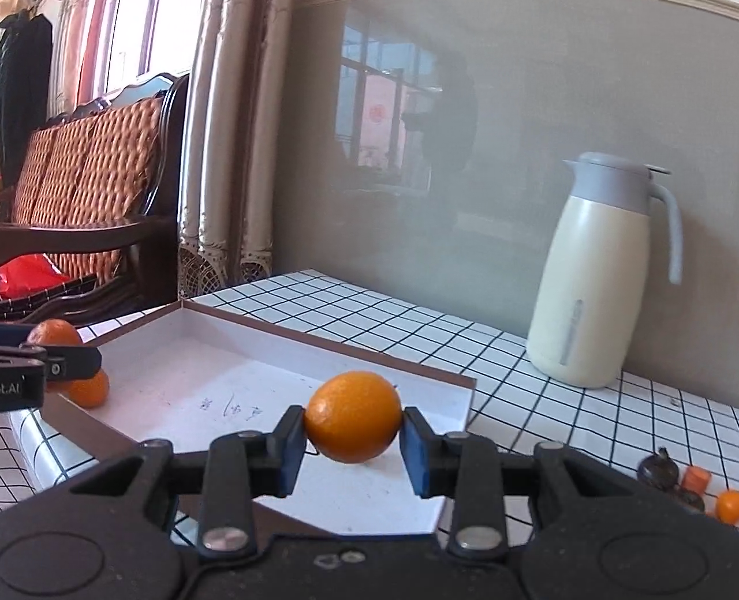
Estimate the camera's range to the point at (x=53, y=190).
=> 123.1 centimetres
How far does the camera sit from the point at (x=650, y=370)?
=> 52.8 centimetres
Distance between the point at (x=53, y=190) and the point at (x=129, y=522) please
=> 168.1 centimetres
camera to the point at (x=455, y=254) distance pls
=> 67.9 centimetres
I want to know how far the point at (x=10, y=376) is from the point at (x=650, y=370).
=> 68.8 centimetres
